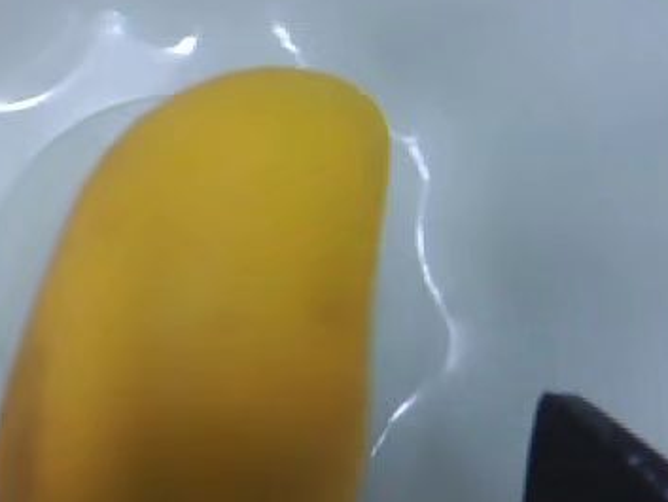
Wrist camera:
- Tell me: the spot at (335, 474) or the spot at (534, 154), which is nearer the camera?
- The spot at (335, 474).
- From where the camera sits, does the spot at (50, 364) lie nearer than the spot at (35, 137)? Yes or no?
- Yes.
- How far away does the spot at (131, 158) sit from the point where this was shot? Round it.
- Roughly 0.16 m.
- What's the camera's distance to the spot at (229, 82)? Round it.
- Roughly 0.17 m.
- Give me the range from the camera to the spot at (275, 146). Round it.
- Roughly 0.17 m.
